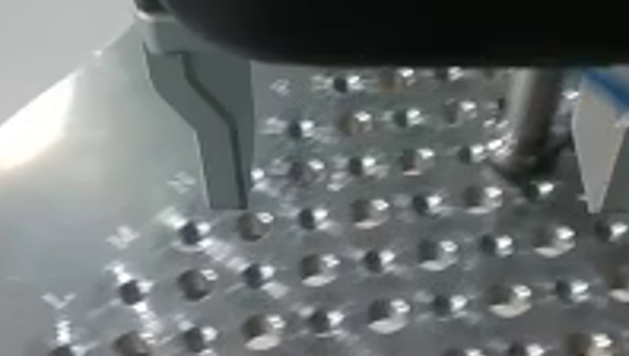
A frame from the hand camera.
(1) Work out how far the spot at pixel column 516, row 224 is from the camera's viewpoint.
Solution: Around 9.2 inches.
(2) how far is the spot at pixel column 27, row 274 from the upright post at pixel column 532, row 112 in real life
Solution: Around 4.9 inches.
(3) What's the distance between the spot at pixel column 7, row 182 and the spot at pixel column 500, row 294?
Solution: Around 4.9 inches.
